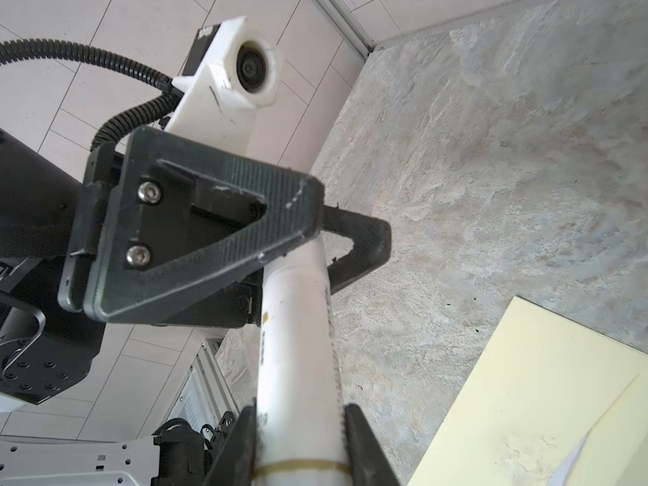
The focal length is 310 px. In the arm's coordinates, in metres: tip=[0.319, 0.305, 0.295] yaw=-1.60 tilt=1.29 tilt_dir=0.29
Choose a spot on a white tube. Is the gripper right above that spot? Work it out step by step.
White tube: at (298, 356)
Where the gripper would land: (550, 479)
Gap right in the picture ≈ 0.015 m (as if seen from straight overhead; perspective puts the point's pixel left of the landing spot)
Gap up in the picture ≈ 0.013 m
Picture right, in the arm's axes = (cos(yaw), sin(yaw)) = (cos(-1.60), sin(-1.60)) = (-0.029, -1.000)
Picture up, in the arm's axes = (-sin(yaw), cos(yaw)) = (1.000, -0.029)
Move = gap right * picture right + gap up * picture up = 0.015 * (-0.029, -1.000) + 0.013 * (1.000, -0.029) = (0.013, -0.015) m
New position = tip + move = (0.319, 0.305) + (0.013, -0.015) = (0.332, 0.290) m
Length of the move = sqrt(0.013^2 + (-0.015)^2) = 0.01985 m
Lined up (within 0.02 m)? 0.01985 < 0.02, so yes
